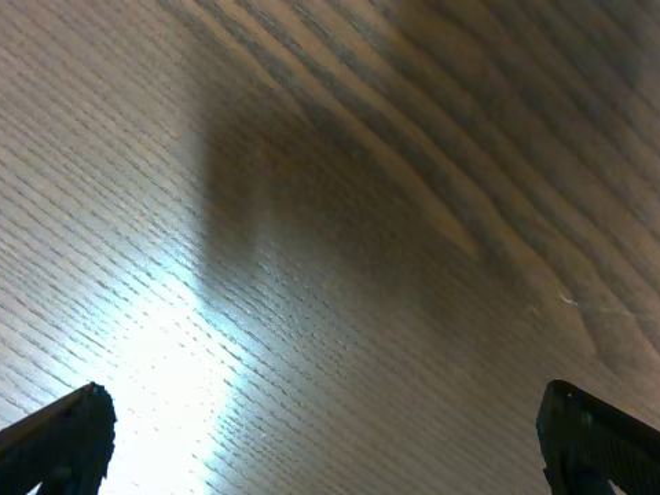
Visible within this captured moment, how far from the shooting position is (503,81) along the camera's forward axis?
153 mm

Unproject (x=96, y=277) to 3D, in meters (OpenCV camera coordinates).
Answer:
(-0.081, 0.010, 0.151)

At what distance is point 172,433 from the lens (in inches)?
6.44

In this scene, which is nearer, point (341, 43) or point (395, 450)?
point (341, 43)

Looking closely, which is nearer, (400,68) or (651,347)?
(400,68)

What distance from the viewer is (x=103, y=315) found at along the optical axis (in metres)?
0.154

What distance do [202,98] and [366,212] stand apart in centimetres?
6.7

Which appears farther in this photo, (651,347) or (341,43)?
(651,347)

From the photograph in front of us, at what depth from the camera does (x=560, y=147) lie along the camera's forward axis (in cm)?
15.9

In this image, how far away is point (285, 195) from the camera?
0.153 m

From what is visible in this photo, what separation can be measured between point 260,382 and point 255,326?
22mm

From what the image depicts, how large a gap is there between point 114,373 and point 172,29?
0.392ft

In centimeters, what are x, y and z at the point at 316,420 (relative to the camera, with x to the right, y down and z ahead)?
(-0.5, 6.5, 16.8)

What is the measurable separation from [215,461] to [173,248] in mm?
83

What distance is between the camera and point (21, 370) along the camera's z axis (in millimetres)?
154

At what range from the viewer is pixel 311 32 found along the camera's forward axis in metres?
0.145

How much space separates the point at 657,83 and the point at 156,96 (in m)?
0.173

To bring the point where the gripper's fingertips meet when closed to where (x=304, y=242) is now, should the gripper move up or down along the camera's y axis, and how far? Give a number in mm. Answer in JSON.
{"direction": "up", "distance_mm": 36}

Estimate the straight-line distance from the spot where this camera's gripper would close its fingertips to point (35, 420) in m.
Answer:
0.051

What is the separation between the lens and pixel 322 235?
0.514 ft

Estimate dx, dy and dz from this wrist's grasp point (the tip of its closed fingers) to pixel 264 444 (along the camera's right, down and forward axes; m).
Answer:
(-0.021, 0.041, 0.073)

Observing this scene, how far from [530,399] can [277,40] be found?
0.529 feet

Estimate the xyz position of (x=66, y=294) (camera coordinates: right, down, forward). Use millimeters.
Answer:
(-92, 17, 151)

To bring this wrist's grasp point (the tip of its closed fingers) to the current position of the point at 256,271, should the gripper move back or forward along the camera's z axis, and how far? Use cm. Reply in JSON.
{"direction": "forward", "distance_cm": 6.1}

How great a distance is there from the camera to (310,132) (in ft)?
0.493
